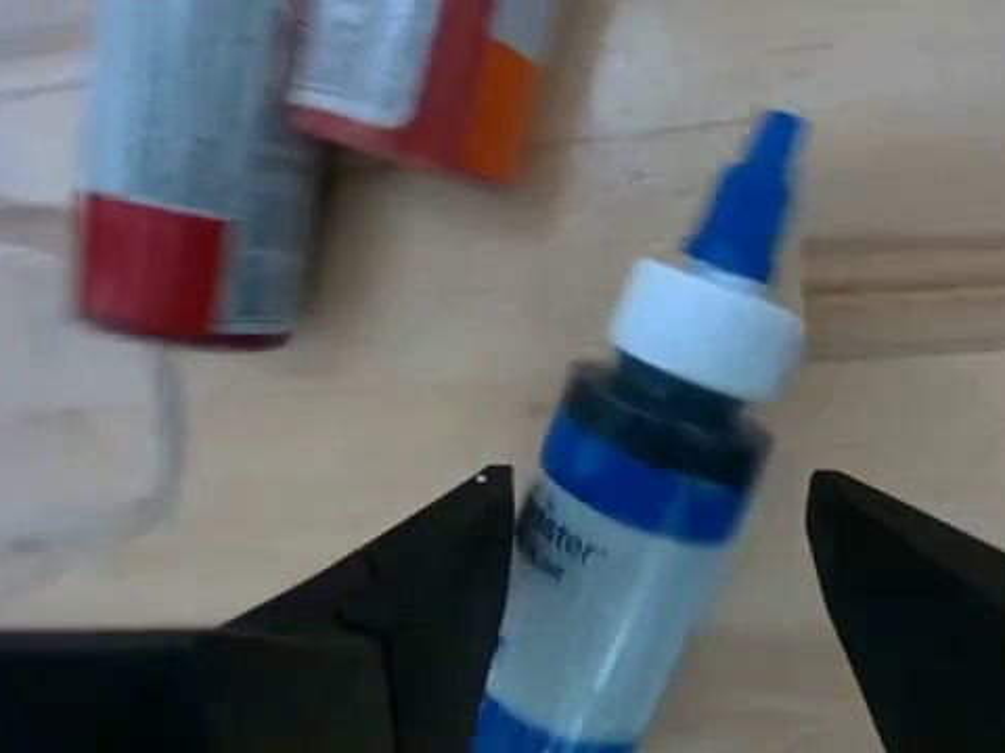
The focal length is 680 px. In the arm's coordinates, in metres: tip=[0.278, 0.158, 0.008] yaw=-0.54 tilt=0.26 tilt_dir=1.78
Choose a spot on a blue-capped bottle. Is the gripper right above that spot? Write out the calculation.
Blue-capped bottle: pixel (664, 419)
Going straight down, the gripper lands at: (667, 494)
Error right in the picture: about 0.000 m
Error up in the picture: about 0.014 m
Picture right, in the arm's axes = (cos(yaw), sin(yaw)) = (cos(-0.54), sin(-0.54)) = (0.858, -0.514)
Picture up, in the arm's axes = (-sin(yaw), cos(yaw)) = (0.514, 0.858)
Move = error right * picture right + error up * picture up = 0.000 * (0.858, -0.514) + 0.014 * (0.514, 0.858) = (0.007, 0.012) m
Target = tip + move = (0.278, 0.158) + (0.007, 0.012) = (0.285, 0.170) m
Distance to move = sqrt(0.007^2 + 0.012^2) = 0.014 m
Lined up (within 0.02 m)? 0.014 < 0.02, so yes
